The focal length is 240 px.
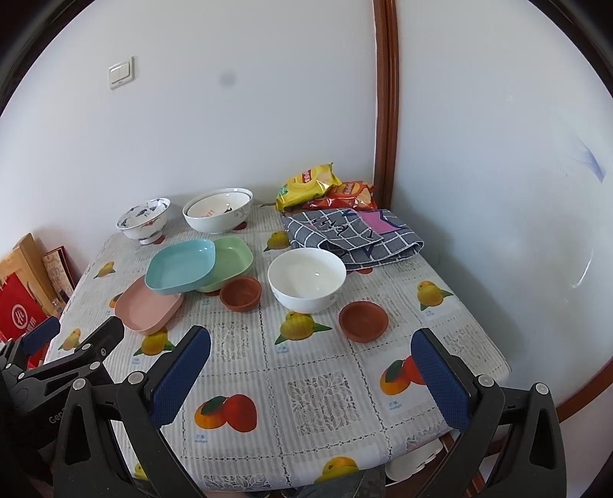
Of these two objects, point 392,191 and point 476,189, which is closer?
point 476,189

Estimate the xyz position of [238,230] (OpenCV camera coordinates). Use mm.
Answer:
(-187, -81, 588)

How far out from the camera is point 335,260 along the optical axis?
0.391 meters

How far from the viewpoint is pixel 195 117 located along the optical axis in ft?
1.733

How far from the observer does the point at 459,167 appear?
0.448 meters

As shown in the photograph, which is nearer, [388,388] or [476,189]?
[388,388]

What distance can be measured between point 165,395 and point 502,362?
1.417 ft

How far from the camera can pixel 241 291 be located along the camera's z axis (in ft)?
1.294

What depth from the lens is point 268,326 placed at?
35.2 centimetres

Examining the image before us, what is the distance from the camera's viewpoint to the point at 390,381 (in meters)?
0.273

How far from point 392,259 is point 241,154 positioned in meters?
0.519

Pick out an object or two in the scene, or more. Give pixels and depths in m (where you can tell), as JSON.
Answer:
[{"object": "blue plate", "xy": [181, 265], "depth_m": 0.416}, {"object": "green plate", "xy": [231, 259], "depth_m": 0.485}, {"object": "brown bowl", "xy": [240, 293], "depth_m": 0.392}, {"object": "large white bowl", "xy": [217, 210]}, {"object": "blue-patterned bowl", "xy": [143, 219]}, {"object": "folded checked cloth", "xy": [356, 237], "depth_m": 0.498}]

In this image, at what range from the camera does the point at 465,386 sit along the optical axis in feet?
0.203

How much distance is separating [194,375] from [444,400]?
10.4 cm

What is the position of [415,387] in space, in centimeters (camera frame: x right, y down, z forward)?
(13.9, 16.9, 26.1)

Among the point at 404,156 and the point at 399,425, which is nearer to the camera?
the point at 399,425

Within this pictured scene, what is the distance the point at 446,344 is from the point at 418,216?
0.451 m

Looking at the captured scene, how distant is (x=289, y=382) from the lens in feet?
0.915
